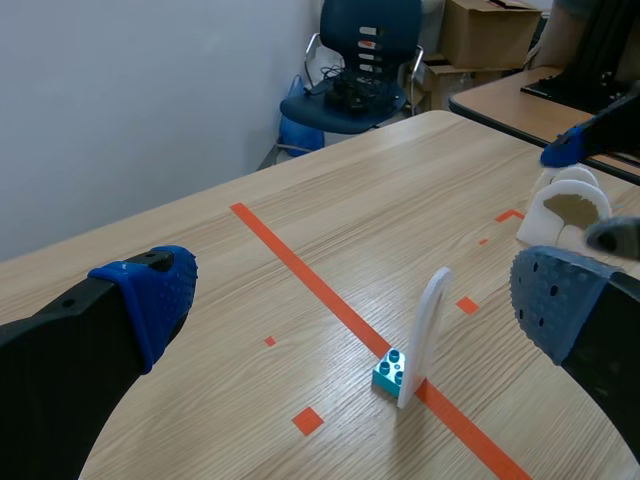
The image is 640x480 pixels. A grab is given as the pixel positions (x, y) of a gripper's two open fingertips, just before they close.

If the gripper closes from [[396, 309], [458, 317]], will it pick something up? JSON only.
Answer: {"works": true}

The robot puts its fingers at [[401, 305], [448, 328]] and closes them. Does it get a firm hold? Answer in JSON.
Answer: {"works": true}

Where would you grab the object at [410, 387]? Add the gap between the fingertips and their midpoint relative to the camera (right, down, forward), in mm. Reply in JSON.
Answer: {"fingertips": [[405, 306], [442, 326]], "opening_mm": 31, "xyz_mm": [76, 52, 299]}

